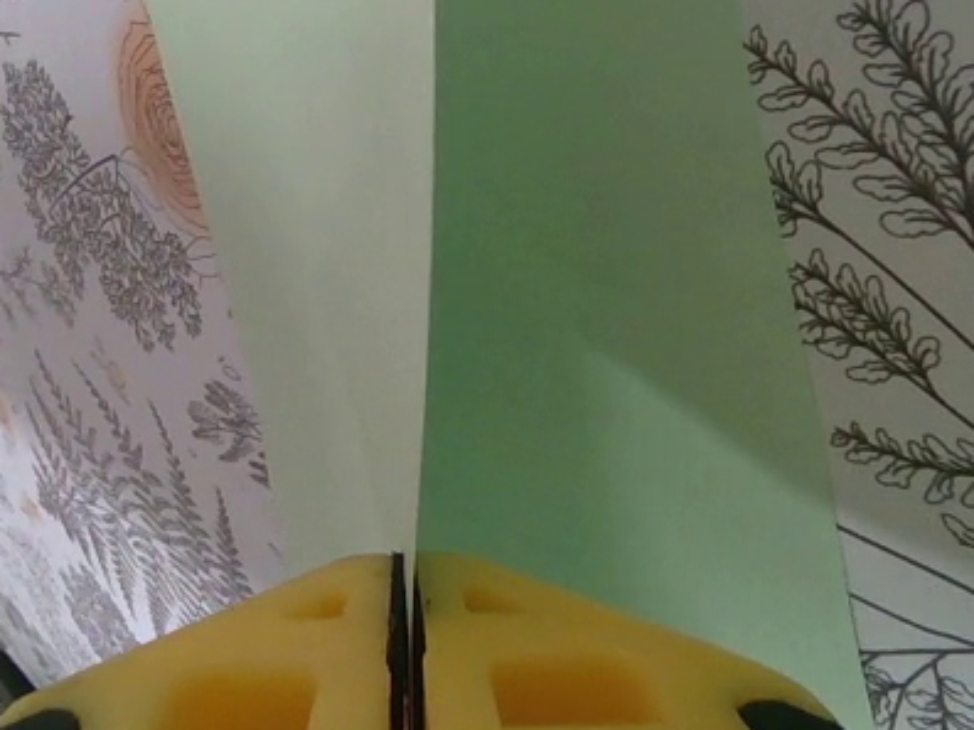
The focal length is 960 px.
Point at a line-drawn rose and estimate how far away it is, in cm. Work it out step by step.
Pixel: (153, 133)
Edge pixels: (125, 29), (177, 216)
Span in the image = √((177 − 125)² + (216 − 29)²) = 194 px
True span ≈ 3.6 cm
Distance from the camera = focal length × true span / span in the image = 960 × 3.6 / 194 = 17.8 cm
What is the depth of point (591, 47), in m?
0.099
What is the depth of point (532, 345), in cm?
12.1
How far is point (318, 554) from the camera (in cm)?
18.4
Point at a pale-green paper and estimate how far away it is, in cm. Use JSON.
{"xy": [623, 438], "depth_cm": 11.4}
